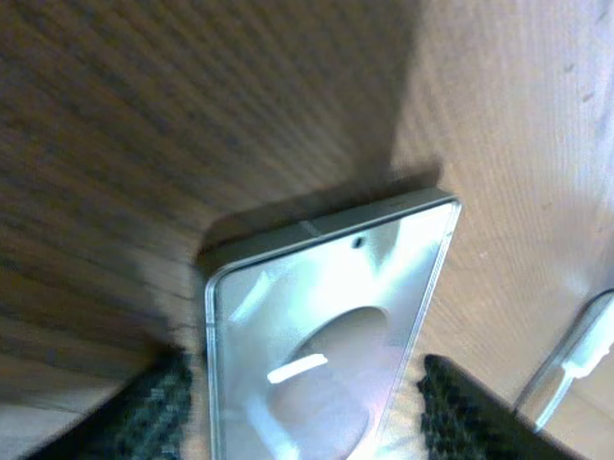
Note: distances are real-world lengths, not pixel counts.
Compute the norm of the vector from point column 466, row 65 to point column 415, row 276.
Point column 415, row 276 lies at a distance from point column 466, row 65 of about 66 millimeters.

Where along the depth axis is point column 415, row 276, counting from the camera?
The photo places point column 415, row 276 at a depth of 138 millimeters.

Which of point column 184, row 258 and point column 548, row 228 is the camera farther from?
Depth comparison of point column 184, row 258 and point column 548, row 228: the farther is point column 548, row 228.

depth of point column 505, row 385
Looking through the camera, point column 505, row 385 is about 384 millimeters away.

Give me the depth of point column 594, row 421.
Judging by eye, point column 594, row 421 is 856 millimeters from the camera.

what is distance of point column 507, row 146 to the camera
Point column 507, row 146 has a depth from the camera of 148 millimeters.

